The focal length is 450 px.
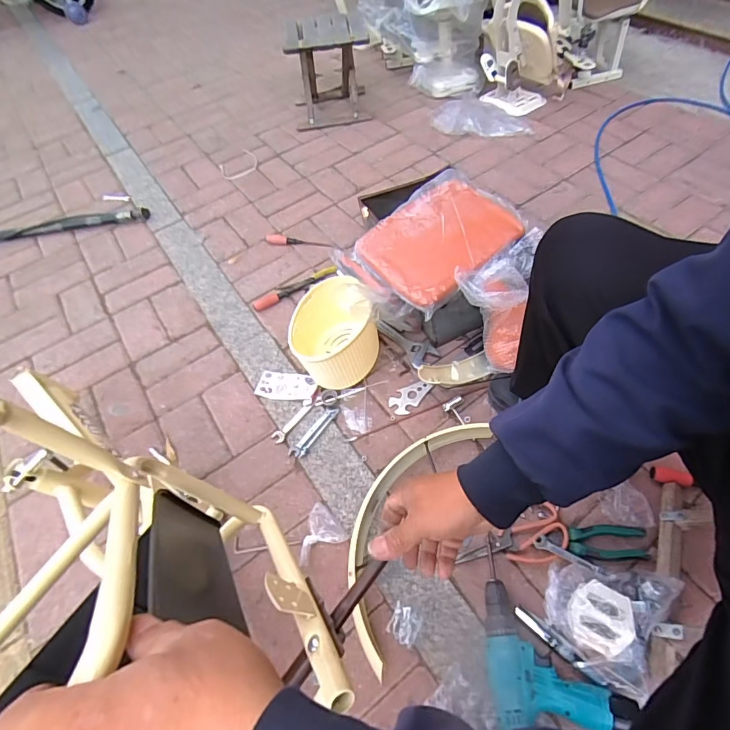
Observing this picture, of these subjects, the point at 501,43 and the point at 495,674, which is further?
the point at 501,43

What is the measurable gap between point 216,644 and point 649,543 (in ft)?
2.350

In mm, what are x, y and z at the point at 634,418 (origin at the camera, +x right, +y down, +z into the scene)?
(221, 44, 340)

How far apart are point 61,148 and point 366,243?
1482mm

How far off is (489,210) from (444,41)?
0.994 m

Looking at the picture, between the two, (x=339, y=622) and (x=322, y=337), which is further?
(x=322, y=337)

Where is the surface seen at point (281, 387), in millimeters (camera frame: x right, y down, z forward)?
(-178, 47, 1032)

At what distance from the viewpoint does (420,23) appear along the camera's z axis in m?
1.452

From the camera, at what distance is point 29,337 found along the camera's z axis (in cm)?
122.9

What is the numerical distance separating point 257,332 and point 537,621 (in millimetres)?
848

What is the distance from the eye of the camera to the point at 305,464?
91.3cm

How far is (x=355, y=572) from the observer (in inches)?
28.86

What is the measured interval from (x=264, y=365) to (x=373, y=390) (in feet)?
0.902

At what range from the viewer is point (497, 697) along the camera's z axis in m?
0.611

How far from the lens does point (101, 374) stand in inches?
44.74

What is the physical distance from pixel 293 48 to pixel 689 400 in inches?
63.36

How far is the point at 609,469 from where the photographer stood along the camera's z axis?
1.199 ft

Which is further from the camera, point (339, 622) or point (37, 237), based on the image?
point (37, 237)

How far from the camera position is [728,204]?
3.384 ft

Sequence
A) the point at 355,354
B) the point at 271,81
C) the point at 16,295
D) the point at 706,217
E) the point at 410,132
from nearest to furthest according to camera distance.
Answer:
the point at 355,354 → the point at 706,217 → the point at 16,295 → the point at 410,132 → the point at 271,81

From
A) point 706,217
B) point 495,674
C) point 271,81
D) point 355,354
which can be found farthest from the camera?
point 271,81

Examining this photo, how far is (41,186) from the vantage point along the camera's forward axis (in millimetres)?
1656

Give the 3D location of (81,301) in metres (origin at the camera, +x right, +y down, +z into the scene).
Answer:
(-0.740, -0.174, 1.290)
